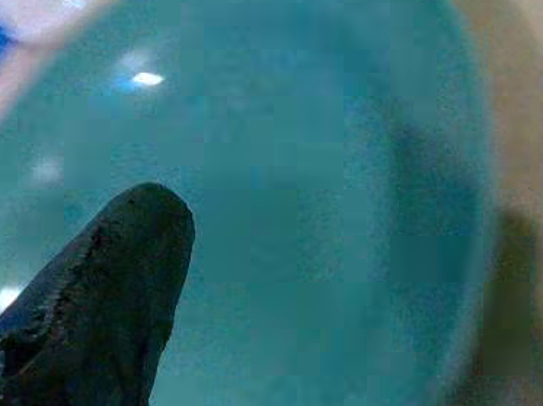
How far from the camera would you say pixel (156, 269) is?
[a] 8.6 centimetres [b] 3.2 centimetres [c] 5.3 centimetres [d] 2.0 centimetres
[a] 8.6 centimetres
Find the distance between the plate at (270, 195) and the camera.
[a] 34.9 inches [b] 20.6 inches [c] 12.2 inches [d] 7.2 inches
[d] 7.2 inches
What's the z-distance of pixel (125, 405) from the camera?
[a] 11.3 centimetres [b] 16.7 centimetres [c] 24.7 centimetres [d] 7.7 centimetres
[d] 7.7 centimetres
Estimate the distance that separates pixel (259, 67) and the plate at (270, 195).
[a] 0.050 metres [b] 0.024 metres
[a] 0.050 metres
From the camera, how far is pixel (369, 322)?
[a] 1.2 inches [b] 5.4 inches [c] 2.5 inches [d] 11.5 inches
[b] 5.4 inches
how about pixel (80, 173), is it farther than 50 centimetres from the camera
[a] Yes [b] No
[b] No
